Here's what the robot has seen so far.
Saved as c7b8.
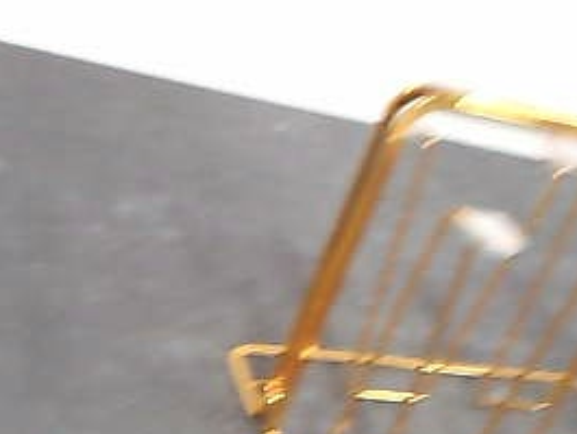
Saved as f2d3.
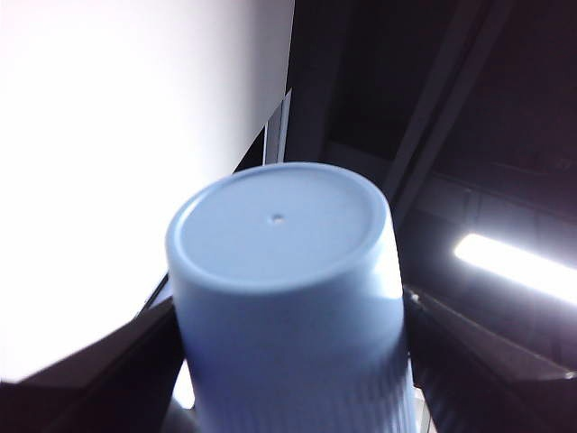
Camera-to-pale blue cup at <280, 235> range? roughly 0.096 m
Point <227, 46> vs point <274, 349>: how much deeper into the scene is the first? roughly 1.255 m
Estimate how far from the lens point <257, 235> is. roughly 0.096 m
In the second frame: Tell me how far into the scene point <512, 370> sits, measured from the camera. roughly 0.081 m
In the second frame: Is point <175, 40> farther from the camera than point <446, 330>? yes
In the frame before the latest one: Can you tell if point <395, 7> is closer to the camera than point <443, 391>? no
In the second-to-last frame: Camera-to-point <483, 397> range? roughly 0.532 m
